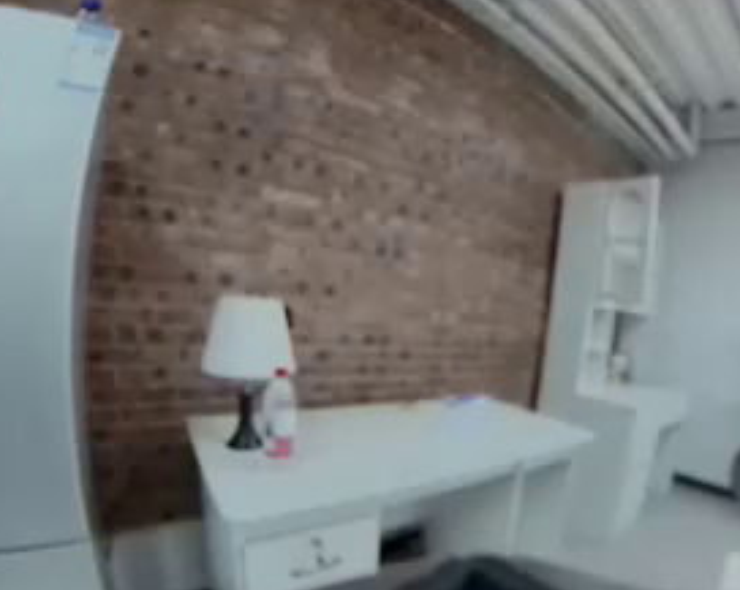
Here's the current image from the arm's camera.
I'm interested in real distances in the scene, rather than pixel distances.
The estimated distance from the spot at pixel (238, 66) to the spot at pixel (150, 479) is 1.30 meters.
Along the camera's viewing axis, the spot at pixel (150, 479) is 1.17 meters out.
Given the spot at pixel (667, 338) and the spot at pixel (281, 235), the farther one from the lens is the spot at pixel (667, 338).
